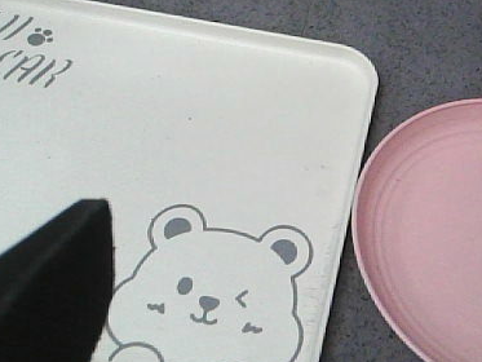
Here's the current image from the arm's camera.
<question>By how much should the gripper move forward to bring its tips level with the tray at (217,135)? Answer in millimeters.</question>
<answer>311 millimeters</answer>
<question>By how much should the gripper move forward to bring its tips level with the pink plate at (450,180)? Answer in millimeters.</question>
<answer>276 millimeters</answer>
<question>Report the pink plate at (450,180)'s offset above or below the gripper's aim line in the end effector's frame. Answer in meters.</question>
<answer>0.141 meters down</answer>
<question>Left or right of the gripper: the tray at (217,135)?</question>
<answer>Left</answer>
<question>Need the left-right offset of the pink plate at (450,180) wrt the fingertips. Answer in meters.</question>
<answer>0.091 meters right</answer>
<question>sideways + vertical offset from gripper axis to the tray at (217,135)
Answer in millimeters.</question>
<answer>69 millimeters left, 123 millimeters down</answer>
